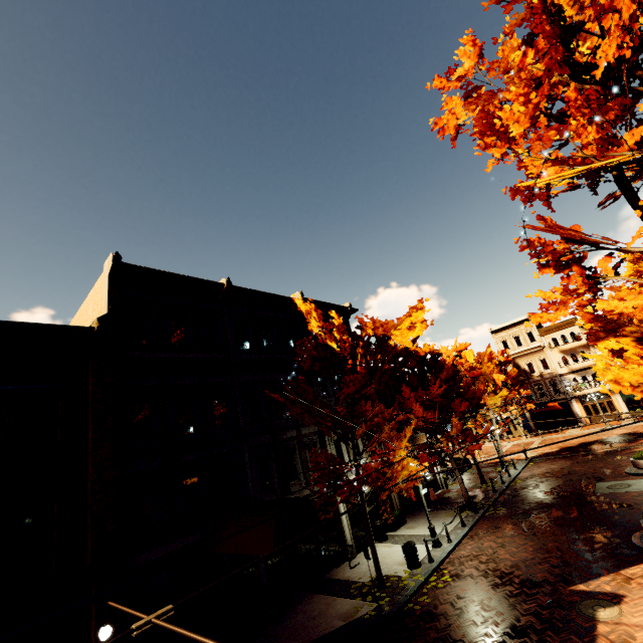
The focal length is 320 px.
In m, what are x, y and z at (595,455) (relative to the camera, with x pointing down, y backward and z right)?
(10.07, -24.14, 20.56)

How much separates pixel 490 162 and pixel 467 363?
73.6ft

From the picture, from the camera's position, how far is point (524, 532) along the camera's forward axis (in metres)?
14.3

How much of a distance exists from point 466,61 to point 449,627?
57.5ft

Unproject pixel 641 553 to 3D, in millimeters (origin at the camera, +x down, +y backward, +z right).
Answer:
(7698, -10688, 10637)

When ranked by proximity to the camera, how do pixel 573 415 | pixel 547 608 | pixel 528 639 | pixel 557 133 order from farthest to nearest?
pixel 573 415
pixel 547 608
pixel 528 639
pixel 557 133

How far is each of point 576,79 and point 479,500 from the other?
21022mm

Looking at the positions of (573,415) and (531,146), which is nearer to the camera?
(531,146)

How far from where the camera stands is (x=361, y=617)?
10750mm

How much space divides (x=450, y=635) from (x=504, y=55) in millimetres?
16305

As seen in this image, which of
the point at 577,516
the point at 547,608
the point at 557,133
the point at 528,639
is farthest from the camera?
the point at 577,516

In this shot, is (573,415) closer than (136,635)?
No

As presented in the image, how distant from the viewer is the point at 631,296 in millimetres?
8164

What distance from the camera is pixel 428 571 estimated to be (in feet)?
41.7

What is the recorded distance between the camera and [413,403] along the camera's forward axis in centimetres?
2019

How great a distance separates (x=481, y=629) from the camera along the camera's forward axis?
902cm

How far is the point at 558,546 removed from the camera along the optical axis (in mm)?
12461

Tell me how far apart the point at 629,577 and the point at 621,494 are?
8.29 m

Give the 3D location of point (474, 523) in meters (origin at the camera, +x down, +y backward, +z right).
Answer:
(10.39, -16.50, 7.86)

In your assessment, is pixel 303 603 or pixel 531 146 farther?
pixel 303 603

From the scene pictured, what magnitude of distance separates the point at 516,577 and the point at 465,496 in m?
8.25

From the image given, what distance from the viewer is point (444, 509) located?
19797 millimetres

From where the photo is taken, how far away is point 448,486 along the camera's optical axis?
82.7ft
